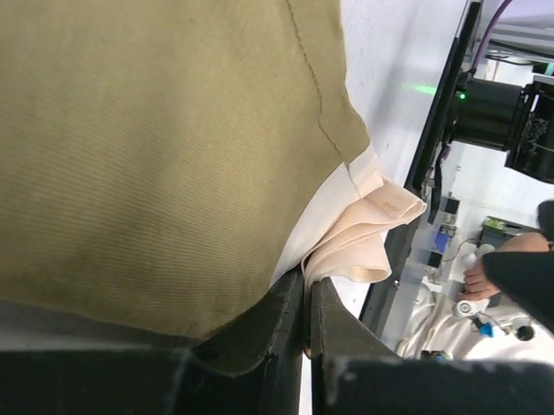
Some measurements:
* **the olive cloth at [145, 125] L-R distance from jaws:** left by 0.8 inches
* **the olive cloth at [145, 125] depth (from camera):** 2.4 inches
